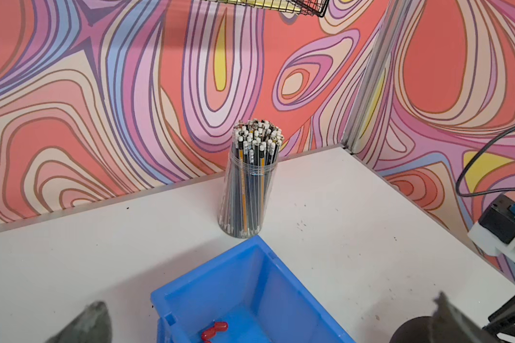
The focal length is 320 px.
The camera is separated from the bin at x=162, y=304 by 33.8 centimetres.
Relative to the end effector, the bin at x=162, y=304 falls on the left.
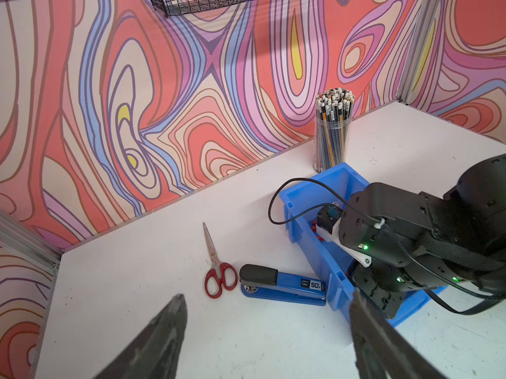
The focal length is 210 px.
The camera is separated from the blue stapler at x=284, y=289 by 34.6 centimetres.
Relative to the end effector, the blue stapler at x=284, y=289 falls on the right.
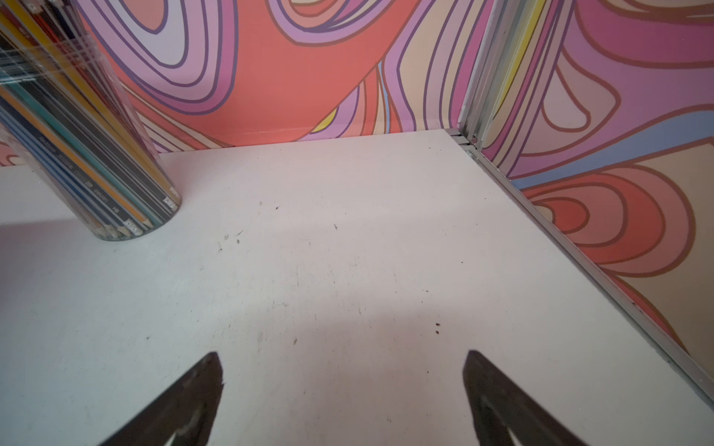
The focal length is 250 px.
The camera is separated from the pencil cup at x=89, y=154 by 20.1 centimetres.
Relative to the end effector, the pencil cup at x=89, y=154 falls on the left.
